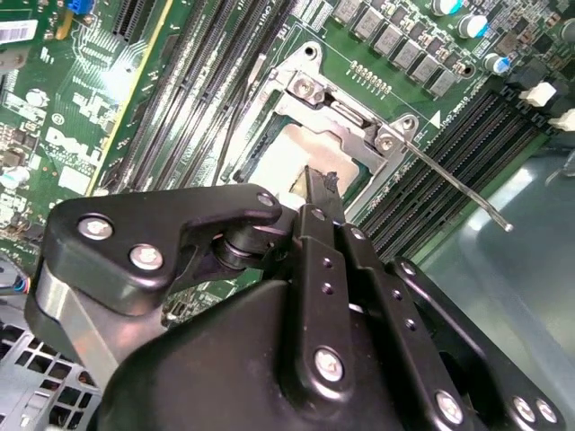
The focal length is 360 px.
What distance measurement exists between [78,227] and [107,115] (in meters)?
0.12

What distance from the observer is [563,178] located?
160 millimetres

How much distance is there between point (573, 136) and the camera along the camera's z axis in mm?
162

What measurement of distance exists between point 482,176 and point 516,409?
126 millimetres

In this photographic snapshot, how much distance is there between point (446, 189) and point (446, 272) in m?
0.04

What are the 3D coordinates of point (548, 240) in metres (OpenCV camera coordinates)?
(0.113, 0.012, 0.151)

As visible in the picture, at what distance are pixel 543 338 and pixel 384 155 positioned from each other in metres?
0.10

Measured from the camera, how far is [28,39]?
0.394ft

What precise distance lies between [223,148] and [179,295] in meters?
0.10

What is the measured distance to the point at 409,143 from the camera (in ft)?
0.54

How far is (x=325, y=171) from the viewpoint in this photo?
0.555 feet

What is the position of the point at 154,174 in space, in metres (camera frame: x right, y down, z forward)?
(-0.065, -0.019, 0.175)

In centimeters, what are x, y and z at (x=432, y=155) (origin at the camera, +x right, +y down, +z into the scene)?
(7.1, -2.8, 17.2)

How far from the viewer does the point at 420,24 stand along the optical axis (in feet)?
0.47

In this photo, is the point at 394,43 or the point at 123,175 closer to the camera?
the point at 394,43

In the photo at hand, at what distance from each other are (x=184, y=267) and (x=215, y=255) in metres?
0.01

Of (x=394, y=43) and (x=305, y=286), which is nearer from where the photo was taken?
(x=305, y=286)

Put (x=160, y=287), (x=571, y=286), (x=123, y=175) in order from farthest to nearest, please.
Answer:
(x=123, y=175) → (x=571, y=286) → (x=160, y=287)

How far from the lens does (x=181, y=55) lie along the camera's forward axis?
14.8 centimetres

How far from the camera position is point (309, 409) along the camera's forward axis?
58mm

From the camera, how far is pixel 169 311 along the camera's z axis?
0.21 metres

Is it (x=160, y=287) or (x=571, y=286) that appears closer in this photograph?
(x=160, y=287)

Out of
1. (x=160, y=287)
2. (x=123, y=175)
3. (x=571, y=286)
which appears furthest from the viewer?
(x=123, y=175)
